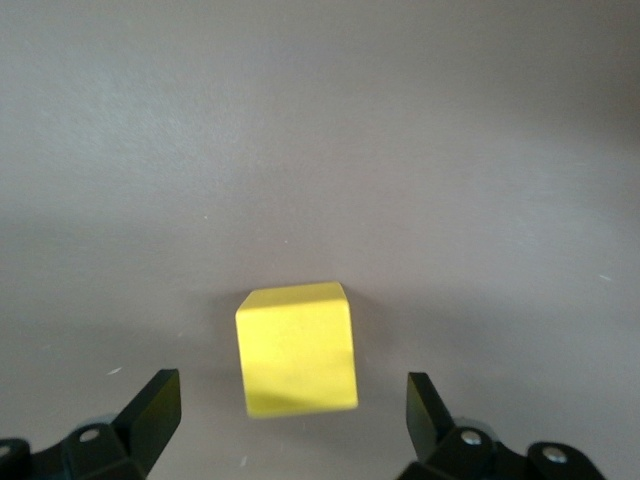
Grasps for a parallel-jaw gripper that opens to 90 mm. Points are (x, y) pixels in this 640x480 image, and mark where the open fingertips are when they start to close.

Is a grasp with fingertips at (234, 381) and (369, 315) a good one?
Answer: Yes

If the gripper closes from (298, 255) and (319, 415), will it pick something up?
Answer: Yes

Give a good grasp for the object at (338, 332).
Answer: [[229, 344], [369, 329]]

